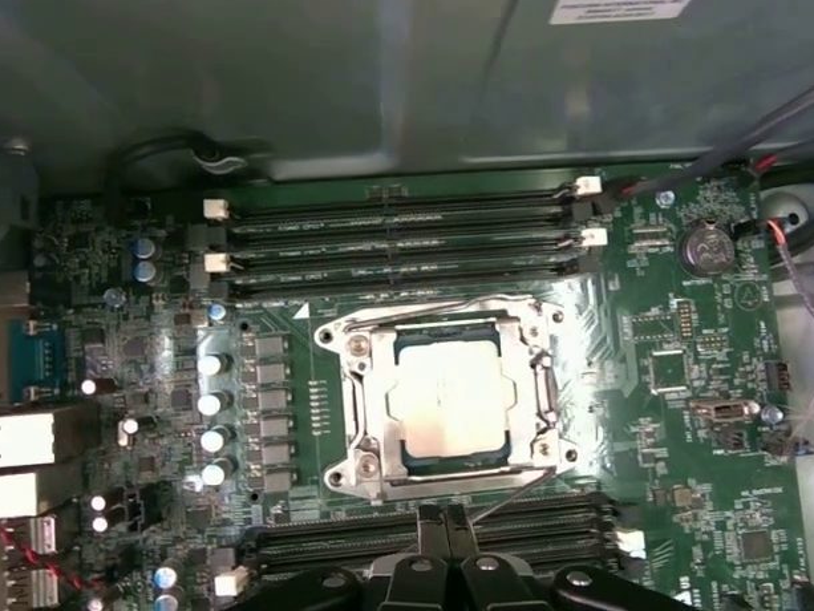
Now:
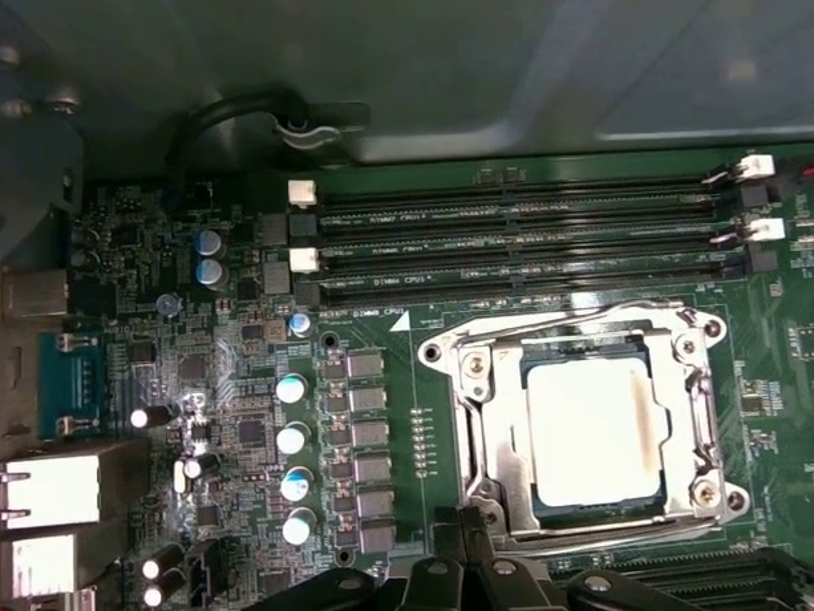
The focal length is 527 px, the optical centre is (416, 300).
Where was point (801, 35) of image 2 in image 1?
[576, 96]
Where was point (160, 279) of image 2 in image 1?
[107, 276]
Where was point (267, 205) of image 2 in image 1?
[195, 216]
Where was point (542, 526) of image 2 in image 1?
[409, 473]
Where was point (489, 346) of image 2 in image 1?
[370, 330]
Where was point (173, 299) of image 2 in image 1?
[118, 293]
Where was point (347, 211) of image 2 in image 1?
[259, 222]
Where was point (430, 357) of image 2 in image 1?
[325, 340]
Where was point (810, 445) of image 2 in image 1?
[635, 411]
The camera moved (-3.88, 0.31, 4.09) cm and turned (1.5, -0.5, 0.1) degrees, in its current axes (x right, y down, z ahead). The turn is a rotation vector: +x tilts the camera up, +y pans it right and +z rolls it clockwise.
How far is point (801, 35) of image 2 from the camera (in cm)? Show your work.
In image 1: (576, 96)
Lens distortion: small
Without the rotation = (576, 96) rotated by (-1.5, 0.5, -0.1) degrees = (579, 111)
Parallax in x = 579 − 801 = -222 px
Pixels from centre = 579 − 416 = 163 px
Depth = (focal length × move right − pixels from centre × move ahead) ÷ parallax = (527 × (-3.88) − 163 × 4.09) ÷ (-222) = (-2044.76 − 666.67) ÷ (-222) = -2711.43 ÷ (-222) = 12.2 cm
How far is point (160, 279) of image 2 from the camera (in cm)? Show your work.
In image 1: (107, 276)
Lens distortion: small
Without the rotation = (107, 276) rotated by (-1.5, 0.5, -0.1) degrees = (113, 290)
Parallax in x = 113 − 160 = -47 px
Pixels from centre = 113 − 416 = -303 px
Depth = (focal length × move right − pixels from centre × move ahead) ÷ parallax = (527 × (-3.88) − (-303) × 4.09) ÷ (-47) = (-2044.76 − (-1239.27)) ÷ (-47) = -805.49 ÷ (-47) = 17.1 cm
